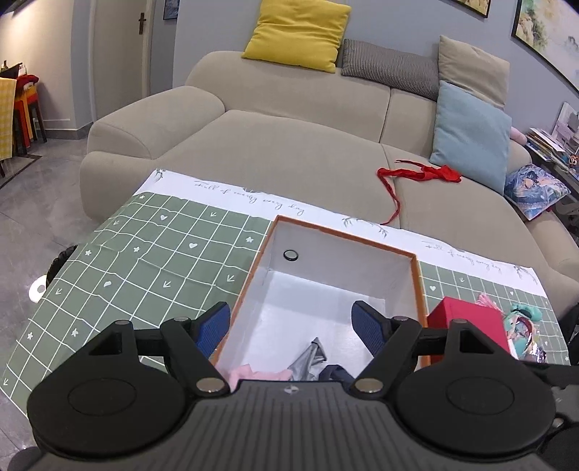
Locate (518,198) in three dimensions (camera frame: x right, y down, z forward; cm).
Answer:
(105.0, -20.2, 90.0)

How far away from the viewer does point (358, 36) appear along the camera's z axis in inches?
40.07

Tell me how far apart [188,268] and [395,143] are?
107.4 centimetres

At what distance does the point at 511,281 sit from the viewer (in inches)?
21.46

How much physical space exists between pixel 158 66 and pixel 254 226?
271.7cm

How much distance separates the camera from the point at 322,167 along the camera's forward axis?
0.78 m

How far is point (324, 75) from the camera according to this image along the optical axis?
41.17 inches

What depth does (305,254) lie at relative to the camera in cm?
40.9

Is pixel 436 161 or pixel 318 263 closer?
pixel 318 263

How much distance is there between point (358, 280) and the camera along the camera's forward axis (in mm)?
421

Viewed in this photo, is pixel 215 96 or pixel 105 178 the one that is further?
pixel 215 96

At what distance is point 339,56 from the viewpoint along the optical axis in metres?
1.05

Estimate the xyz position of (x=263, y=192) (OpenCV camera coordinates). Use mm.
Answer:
(-63, -116, 623)

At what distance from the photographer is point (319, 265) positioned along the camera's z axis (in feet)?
1.37

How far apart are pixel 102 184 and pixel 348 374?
842 millimetres

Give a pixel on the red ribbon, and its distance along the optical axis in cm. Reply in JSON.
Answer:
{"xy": [416, 176], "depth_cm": 81.0}

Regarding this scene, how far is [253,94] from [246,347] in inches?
44.26

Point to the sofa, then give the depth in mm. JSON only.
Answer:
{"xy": [290, 145], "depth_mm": 854}

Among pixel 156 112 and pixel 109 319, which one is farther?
pixel 156 112
